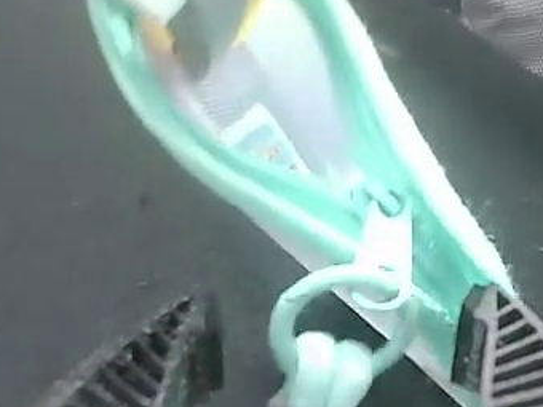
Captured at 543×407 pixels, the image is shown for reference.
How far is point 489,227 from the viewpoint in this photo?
1.291 feet

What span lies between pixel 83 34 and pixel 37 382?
0.250 metres

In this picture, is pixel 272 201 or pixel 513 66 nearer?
pixel 272 201

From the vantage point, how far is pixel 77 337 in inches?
11.59

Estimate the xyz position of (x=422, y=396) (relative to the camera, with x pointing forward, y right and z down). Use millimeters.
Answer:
(305, 64, 82)

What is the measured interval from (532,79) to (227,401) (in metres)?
0.359

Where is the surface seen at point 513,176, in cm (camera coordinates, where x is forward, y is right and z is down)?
(43.2, 14.5, -1.6)

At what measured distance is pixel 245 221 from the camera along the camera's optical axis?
36.1 cm

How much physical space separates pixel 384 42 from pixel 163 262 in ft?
0.892

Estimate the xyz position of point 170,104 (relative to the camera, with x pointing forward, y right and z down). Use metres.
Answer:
(0.202, -0.028, -0.027)

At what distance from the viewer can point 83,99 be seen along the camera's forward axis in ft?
1.336

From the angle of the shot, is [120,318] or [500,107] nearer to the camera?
[120,318]

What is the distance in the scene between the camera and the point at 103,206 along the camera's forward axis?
0.350 meters

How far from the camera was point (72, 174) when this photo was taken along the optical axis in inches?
14.24

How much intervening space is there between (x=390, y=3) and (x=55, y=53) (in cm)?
26.7

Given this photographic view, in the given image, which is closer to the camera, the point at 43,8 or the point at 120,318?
the point at 120,318

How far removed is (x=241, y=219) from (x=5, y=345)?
4.96 inches

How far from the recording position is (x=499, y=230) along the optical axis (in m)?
0.393

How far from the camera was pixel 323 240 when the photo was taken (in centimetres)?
18.9

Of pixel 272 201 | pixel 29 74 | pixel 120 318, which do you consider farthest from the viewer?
pixel 29 74

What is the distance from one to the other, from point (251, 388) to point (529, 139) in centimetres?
27.1

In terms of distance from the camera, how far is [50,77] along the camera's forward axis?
41.6 centimetres

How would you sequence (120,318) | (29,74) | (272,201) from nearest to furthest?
(272,201) < (120,318) < (29,74)
